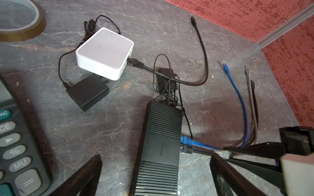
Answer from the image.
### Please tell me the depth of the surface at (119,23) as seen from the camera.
approx. 11.0 inches

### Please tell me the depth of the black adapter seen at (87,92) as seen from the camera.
approx. 6.7 inches

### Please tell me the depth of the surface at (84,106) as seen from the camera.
approx. 6.4 inches

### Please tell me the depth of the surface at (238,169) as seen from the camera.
approx. 10.2 inches

